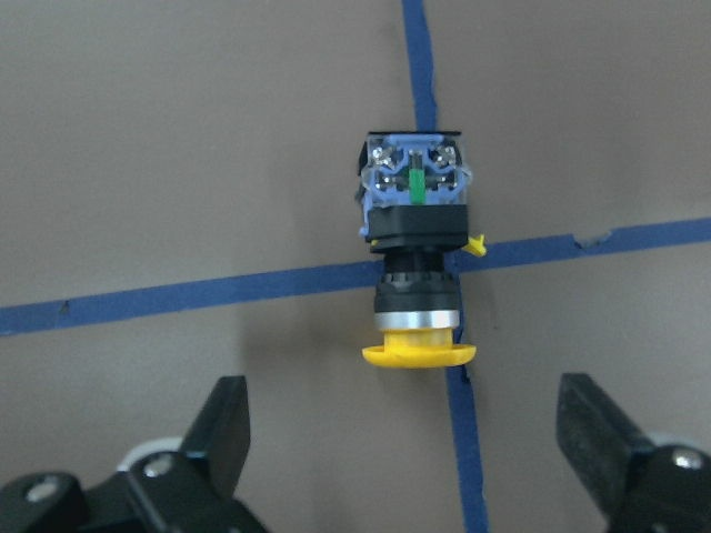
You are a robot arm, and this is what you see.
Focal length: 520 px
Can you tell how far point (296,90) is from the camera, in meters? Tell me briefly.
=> Point (296,90) is at a depth of 0.196 m.
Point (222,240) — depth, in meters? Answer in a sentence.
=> From where the picture was taken, point (222,240) is about 0.191 m away.
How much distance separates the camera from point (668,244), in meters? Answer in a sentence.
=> In this image, the depth of point (668,244) is roughly 0.215 m.
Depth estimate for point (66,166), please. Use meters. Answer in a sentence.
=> From the look of it, point (66,166) is 0.185 m from the camera.
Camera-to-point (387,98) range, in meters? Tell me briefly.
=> Looking through the camera, point (387,98) is about 0.201 m away.
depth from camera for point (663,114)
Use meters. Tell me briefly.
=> The distance between the lens and point (663,114) is 0.216 m.
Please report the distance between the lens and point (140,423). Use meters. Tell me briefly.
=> Point (140,423) sits 0.185 m from the camera.
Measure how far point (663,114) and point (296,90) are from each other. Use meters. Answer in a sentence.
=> The real-world distance between point (663,114) and point (296,90) is approximately 0.152 m.
